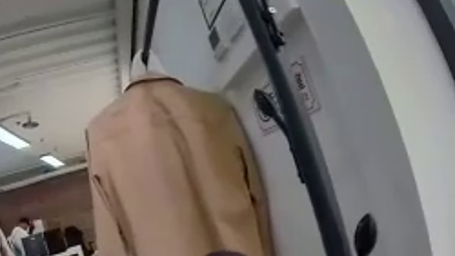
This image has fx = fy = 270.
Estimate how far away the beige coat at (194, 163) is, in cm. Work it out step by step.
Real size ≈ 51.1 cm
Edges: (90, 181), (253, 153)
Apparent size = √((253 − 90)² + (181 − 153)²) = 165 px
Distance = focal length × real size / apparent size = 270 × 51.1 / 165 = 83.6 cm
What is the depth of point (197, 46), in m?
0.991
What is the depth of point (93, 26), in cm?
230.3
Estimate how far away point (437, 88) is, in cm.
42.2
